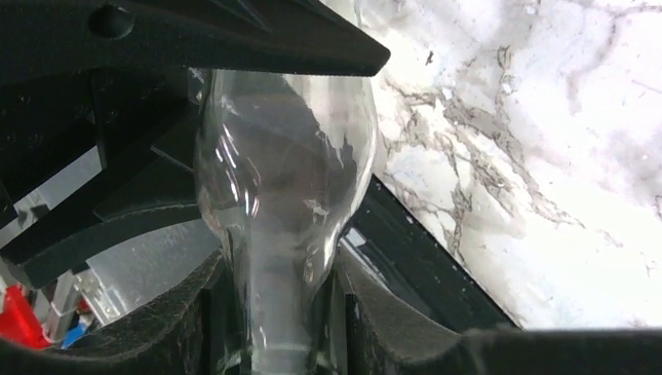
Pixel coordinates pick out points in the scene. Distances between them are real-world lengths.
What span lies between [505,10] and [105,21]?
241 millimetres

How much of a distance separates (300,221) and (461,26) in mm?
227

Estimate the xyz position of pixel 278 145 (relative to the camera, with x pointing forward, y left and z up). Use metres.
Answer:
(0.117, 0.014, 0.011)

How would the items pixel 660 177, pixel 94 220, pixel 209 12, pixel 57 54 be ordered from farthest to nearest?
pixel 660 177, pixel 94 220, pixel 209 12, pixel 57 54

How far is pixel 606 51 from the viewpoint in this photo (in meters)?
0.252

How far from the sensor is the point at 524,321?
12.47 inches

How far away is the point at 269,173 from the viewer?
0.116 meters

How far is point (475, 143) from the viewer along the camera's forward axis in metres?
0.304

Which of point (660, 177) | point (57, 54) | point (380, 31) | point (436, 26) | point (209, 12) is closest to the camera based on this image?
point (57, 54)

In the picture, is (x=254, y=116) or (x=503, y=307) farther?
(x=503, y=307)

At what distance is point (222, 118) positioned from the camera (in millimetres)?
120

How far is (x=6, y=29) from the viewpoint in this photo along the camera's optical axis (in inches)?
3.49

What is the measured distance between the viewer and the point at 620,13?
245mm

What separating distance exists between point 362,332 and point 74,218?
0.116m

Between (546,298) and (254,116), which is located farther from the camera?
(546,298)

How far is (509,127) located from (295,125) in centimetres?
21.1

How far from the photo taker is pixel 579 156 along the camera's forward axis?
27.2cm

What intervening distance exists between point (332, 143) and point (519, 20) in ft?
0.673

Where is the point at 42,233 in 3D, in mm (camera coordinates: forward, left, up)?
(143, 97, -16)

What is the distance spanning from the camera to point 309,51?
12.6 centimetres

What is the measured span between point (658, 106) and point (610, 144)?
29 millimetres

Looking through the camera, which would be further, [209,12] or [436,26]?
[436,26]

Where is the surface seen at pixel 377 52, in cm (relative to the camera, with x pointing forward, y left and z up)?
(13.6, -1.4, 4.0)
